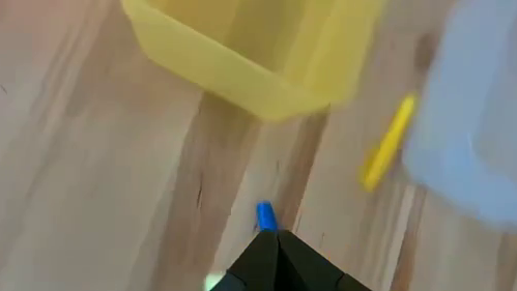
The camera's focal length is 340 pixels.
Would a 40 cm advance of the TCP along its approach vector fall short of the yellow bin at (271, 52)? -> no
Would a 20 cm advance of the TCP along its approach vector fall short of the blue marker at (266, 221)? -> no
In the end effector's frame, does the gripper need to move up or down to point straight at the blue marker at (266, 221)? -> down
